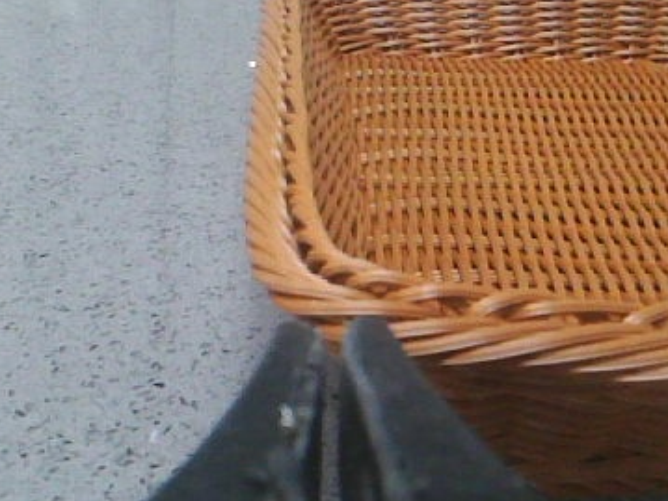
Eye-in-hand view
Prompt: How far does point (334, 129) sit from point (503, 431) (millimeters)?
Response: 148 mm

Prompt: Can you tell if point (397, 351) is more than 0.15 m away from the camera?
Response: No

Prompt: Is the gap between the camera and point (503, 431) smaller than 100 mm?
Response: No

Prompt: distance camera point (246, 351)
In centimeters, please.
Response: 25.2 cm

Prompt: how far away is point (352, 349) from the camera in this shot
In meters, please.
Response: 0.103 m

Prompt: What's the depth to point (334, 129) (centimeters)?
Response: 30.7 cm

